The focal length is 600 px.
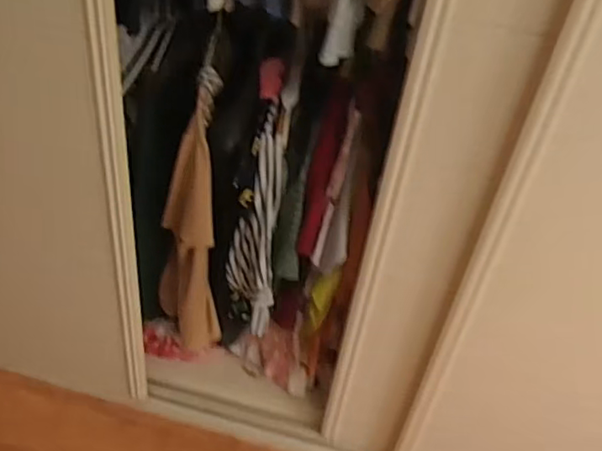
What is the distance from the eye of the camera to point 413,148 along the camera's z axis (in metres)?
0.978

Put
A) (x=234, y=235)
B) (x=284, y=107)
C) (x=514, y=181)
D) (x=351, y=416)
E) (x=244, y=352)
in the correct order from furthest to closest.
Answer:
1. (x=244, y=352)
2. (x=351, y=416)
3. (x=234, y=235)
4. (x=284, y=107)
5. (x=514, y=181)

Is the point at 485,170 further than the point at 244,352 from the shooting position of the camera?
No

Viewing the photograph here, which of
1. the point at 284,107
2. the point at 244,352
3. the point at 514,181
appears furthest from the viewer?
the point at 244,352

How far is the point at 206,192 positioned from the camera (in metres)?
1.219

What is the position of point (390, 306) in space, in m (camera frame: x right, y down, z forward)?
(0.185, 0.168, 1.247)

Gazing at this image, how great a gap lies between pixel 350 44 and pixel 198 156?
37.5 centimetres

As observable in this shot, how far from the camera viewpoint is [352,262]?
120.6 cm

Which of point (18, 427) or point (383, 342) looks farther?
point (18, 427)

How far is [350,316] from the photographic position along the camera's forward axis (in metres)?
1.307

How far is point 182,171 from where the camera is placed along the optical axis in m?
1.192

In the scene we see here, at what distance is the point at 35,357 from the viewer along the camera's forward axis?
181.4 cm

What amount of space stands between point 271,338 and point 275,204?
50.6 centimetres

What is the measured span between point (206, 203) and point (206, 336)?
1.403 feet

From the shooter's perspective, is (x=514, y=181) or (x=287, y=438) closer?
(x=514, y=181)

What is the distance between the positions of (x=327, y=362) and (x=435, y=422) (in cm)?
28.7

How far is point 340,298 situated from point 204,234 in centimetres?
32.5

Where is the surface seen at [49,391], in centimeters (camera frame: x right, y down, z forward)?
(-63.9, 42.2, 153.1)

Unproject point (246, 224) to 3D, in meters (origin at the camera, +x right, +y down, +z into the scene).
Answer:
(-0.111, -0.003, 1.235)

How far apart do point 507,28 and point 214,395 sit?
119.1 cm

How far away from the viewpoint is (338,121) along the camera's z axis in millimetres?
1149

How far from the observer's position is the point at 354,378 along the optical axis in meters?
1.403

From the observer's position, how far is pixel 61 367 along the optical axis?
1.844 metres
